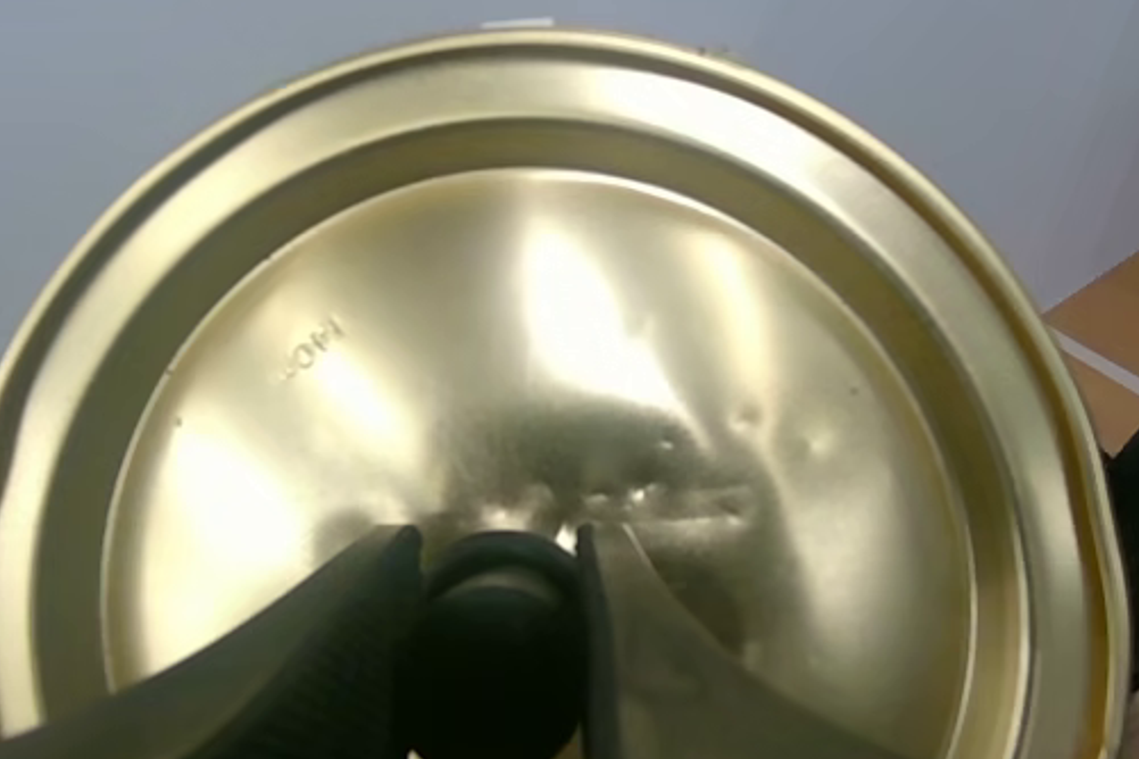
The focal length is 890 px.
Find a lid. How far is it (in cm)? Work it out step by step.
Position in the image: (544, 280)
Opposite edges: (9, 353), (1103, 496)
Span in the image = sqrt((1103 - 9)**2 + (496 - 353)**2) = 1103 px
True span ~ 16.2 cm
Distance from the camera = focal length * true span / span in the image = 890 * 16.2 / 1103 = 13.1 cm
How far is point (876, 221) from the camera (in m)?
0.13
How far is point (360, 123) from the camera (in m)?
0.13
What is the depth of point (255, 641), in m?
0.08
